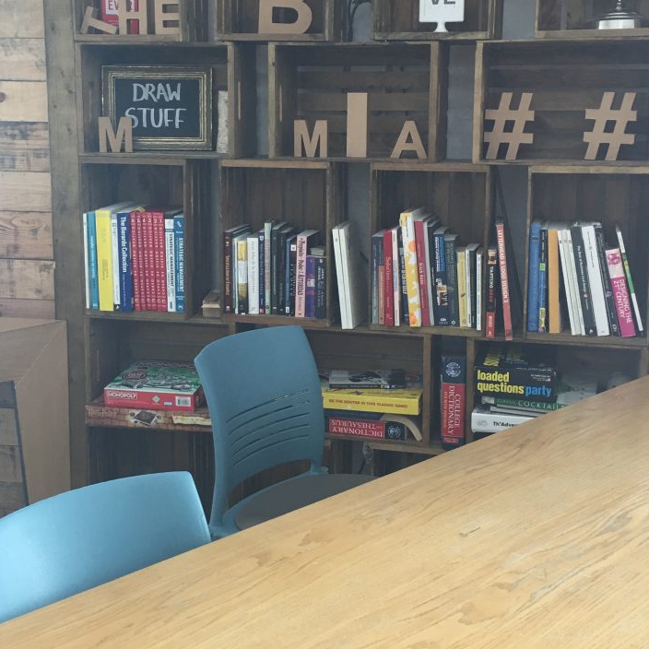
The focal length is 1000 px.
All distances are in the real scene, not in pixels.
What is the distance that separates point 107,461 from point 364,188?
1.21 meters

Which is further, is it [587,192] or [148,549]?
[587,192]

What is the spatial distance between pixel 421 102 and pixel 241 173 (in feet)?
1.94

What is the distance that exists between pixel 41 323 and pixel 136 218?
44cm

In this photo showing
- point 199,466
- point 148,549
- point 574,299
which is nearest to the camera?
point 148,549

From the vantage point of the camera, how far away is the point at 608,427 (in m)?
2.04

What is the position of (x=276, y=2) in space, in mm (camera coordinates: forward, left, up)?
(2818, 139, 925)

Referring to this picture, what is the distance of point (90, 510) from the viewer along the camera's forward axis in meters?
1.37

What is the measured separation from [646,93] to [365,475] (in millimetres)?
1321

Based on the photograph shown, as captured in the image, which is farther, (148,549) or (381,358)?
(381,358)

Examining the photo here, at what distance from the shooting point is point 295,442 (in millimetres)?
2428

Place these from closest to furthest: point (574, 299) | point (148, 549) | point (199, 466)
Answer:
point (148, 549), point (574, 299), point (199, 466)

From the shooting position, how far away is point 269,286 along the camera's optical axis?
2928 mm

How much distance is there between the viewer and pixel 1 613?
1.27m

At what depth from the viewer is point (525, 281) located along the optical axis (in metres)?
2.74

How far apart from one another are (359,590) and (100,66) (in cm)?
217

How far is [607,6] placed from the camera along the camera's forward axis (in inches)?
109

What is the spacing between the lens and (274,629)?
1.26 metres

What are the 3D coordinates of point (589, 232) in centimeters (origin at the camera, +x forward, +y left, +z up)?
(265, -71, 24)

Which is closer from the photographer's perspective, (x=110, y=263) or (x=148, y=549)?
(x=148, y=549)

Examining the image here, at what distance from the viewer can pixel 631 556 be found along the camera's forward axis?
1464 mm

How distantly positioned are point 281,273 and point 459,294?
0.52 meters

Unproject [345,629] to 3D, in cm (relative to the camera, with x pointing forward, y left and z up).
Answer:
(126, -3, -38)
